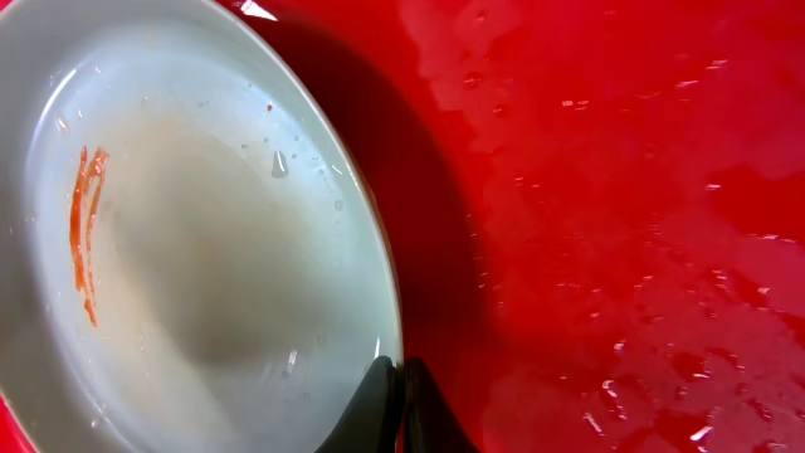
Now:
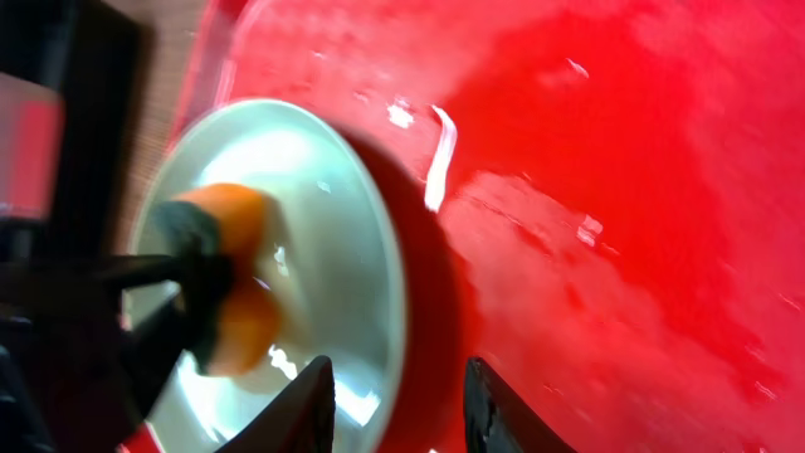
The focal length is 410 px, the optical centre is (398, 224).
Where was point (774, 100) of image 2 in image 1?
out of view
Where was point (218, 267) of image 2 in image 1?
moved
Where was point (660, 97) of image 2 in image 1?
out of view
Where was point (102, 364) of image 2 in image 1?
moved
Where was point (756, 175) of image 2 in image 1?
out of view
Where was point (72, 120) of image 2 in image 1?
out of view
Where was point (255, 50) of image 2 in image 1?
out of view
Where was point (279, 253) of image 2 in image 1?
moved
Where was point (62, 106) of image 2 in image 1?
out of view
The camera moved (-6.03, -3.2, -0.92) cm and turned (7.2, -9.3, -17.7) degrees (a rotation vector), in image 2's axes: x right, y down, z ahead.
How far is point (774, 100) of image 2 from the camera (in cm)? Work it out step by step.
Match in image 1: out of view, so can't triangulate
Depth by eye ≈ 10.7 cm
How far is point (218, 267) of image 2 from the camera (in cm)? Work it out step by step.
Match in image 1: it moved, so can't triangulate
Depth by eye ≈ 18.9 cm
